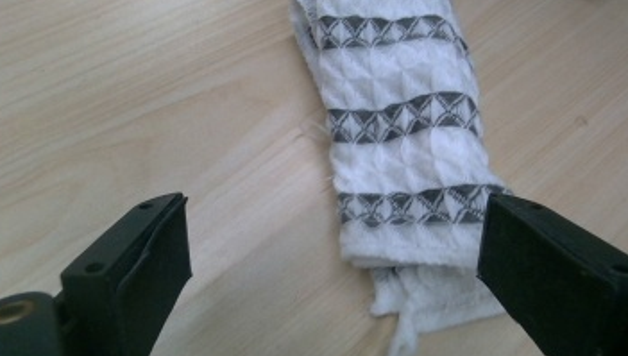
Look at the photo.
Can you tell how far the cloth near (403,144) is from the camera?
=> 13.7 cm.
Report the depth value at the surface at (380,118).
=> 14.2 cm.
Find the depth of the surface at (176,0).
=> 18.4 cm.
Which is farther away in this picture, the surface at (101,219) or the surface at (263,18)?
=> The surface at (263,18).
